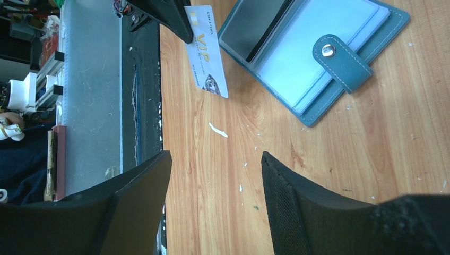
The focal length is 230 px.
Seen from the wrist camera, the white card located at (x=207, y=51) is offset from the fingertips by 9 mm left.
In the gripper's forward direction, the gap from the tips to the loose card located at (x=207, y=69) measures 109 mm.
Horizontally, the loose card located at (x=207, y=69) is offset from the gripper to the left.
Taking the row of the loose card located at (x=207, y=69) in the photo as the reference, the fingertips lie below it.
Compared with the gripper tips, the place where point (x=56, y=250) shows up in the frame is lower.
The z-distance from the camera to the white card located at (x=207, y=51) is 213 mm.
